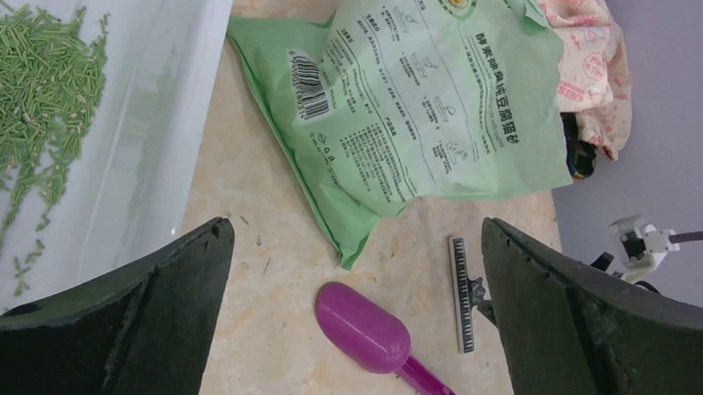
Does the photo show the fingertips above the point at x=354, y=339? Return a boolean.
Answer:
true
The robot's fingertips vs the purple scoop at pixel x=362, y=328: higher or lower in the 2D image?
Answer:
higher
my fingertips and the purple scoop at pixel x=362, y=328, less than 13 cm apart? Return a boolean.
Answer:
false
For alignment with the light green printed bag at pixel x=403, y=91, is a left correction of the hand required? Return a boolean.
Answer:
false
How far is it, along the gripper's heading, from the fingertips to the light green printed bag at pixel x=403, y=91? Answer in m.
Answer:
0.227 m
